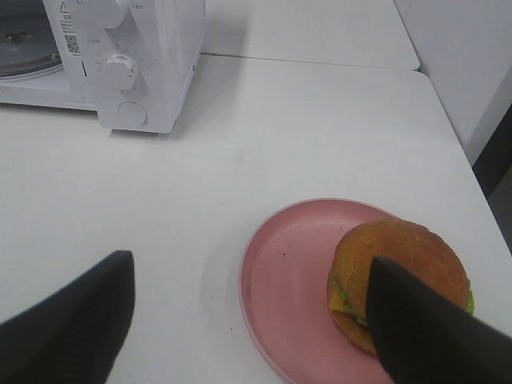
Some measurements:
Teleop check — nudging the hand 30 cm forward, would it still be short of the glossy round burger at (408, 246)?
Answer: no
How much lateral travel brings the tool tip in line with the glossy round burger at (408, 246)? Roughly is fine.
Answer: right 11 cm
